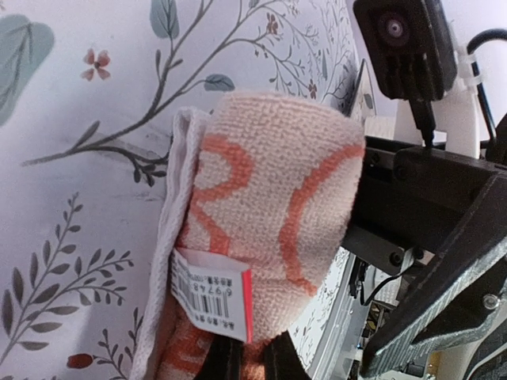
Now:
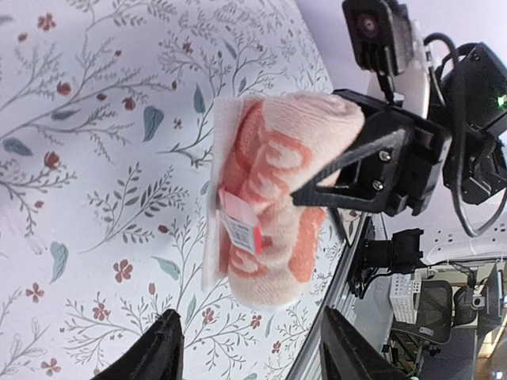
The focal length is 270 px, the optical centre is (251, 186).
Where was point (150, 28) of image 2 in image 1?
out of view
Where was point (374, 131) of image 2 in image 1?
moved
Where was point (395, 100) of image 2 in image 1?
moved
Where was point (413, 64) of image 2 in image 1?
moved
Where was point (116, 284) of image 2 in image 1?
out of view
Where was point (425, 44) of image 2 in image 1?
moved
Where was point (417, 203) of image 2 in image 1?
moved
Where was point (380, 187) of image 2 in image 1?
moved
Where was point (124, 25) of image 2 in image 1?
out of view
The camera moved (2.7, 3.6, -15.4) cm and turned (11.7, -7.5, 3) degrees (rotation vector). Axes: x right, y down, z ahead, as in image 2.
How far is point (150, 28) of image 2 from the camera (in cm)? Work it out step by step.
In image 1: out of view, so can't triangulate
Depth by eye ≈ 21.2 cm
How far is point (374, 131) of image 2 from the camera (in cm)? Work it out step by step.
In image 1: it moved, so can't triangulate
Depth by eye ≈ 13.8 cm
